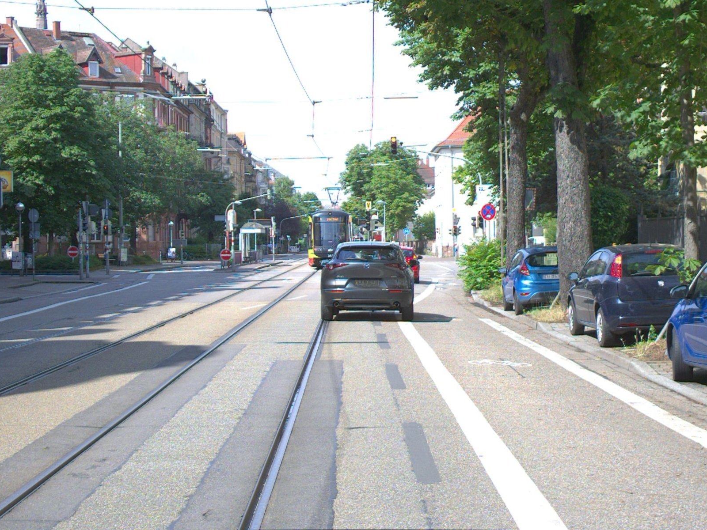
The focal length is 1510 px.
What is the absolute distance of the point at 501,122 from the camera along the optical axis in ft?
157

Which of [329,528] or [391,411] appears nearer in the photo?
[329,528]

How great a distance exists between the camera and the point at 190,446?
11.2m

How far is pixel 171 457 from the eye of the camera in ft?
34.9

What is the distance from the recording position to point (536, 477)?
9.85m

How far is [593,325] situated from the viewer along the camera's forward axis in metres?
24.5

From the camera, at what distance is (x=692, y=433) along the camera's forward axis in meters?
12.2

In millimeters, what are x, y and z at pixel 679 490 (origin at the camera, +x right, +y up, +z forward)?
(2036, -1402, 9454)

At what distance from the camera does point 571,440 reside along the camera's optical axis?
11616 millimetres

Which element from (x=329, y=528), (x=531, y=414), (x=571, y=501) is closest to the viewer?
(x=329, y=528)

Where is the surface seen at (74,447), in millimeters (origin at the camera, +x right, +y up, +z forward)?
(-2070, -1341, 11228)

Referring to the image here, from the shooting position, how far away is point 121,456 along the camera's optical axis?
10.8 metres

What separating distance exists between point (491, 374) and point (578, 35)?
40.2 feet

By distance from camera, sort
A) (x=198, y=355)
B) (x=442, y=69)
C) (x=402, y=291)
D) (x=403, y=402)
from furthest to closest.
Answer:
(x=442, y=69) → (x=402, y=291) → (x=198, y=355) → (x=403, y=402)

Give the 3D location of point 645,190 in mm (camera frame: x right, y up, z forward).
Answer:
(11119, 2841, 57579)

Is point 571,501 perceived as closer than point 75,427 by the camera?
Yes

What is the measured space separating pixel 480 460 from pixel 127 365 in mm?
8831

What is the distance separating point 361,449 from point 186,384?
5432 millimetres

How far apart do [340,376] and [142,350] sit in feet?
16.4

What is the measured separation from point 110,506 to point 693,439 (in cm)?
514

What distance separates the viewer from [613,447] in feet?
37.3

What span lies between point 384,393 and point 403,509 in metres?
6.50

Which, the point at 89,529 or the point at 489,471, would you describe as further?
the point at 489,471
